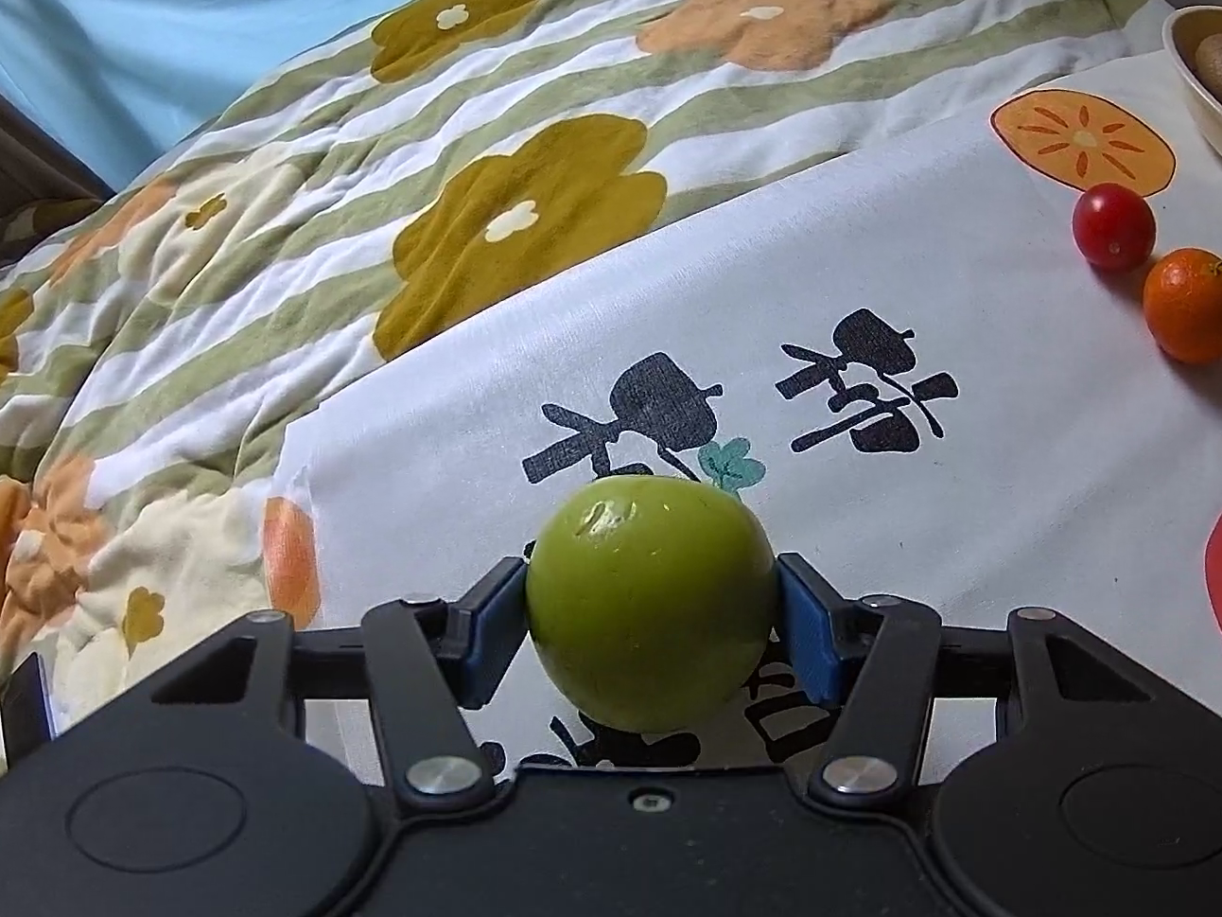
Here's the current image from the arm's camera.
the green apple at 651,577 width across: 0.05 m
line length the tomato at 1113,223 to the green apple at 651,577: 0.19 m
camera-to-tomato at 1113,223 distance: 0.19 m
